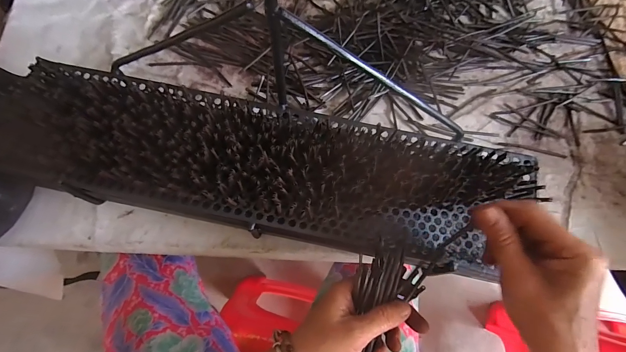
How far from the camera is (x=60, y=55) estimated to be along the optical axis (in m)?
0.47

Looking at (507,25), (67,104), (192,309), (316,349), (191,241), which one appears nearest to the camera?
(316,349)

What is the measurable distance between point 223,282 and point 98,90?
0.73 metres

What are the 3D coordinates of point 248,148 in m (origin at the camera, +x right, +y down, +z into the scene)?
(-0.067, -0.028, 0.317)

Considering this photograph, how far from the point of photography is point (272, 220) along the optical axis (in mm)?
325

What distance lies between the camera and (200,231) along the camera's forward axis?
392 millimetres

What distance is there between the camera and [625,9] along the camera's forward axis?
0.54 meters

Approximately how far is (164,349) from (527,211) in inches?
17.28

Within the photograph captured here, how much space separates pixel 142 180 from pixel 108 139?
0.06 metres

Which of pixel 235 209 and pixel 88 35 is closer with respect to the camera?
pixel 235 209

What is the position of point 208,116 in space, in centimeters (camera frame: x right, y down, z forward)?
(-11.1, -6.3, 32.6)

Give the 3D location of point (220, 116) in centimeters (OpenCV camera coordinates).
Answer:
(-9.9, -6.3, 32.7)

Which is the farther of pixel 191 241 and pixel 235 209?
pixel 191 241

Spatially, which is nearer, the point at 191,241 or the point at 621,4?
the point at 191,241

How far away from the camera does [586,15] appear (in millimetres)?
528

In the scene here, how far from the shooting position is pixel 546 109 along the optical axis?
475mm

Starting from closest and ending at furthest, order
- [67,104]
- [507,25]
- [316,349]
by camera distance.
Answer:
1. [316,349]
2. [67,104]
3. [507,25]

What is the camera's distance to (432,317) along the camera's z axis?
93.5 cm

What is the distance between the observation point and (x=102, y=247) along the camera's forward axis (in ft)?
1.27

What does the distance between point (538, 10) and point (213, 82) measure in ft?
1.80

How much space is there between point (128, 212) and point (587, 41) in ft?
2.46

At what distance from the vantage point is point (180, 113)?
0.33 meters

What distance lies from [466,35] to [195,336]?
60.9 cm
